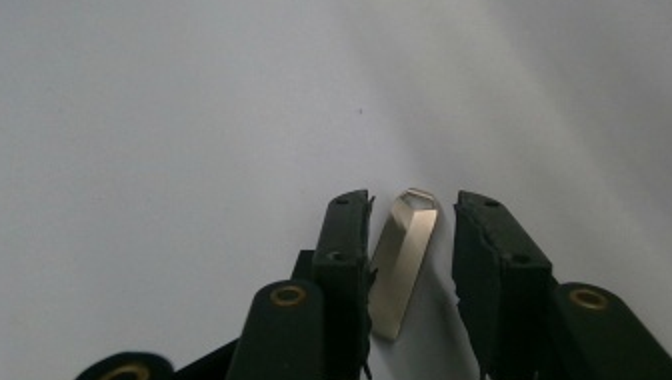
1. In this picture, how far from the camera is the point at column 349, row 57? Tell me briefly.
About 13.9 cm from the camera.
2. What's the z-distance of the point at column 51, row 129 from the camera? Tell me briefly.
I'd say 14.5 cm.
3. Which is further off, the point at column 279, row 33 or the point at column 51, row 325? Tell me briefly.
Farther: the point at column 279, row 33
4. Could you work out the distance between the point at column 349, row 57 and the point at column 51, row 325? Tell me briefly.
11.3 cm
5. Depth estimate for the point at column 109, row 311, please. Tell me briefly.
About 11.8 cm from the camera.
6. Estimate how far the point at column 93, row 223 lies from the point at column 51, row 129 in the physical scene. Tell me briefly.
About 3.9 cm apart.
7. Give me the range from the camera to the point at column 199, row 259. Tell me briefly.
The camera is 12.0 cm from the point at column 199, row 259.
8. For this image, determine the depth of the point at column 93, row 223. Tell me briefly.
The depth is 12.9 cm.
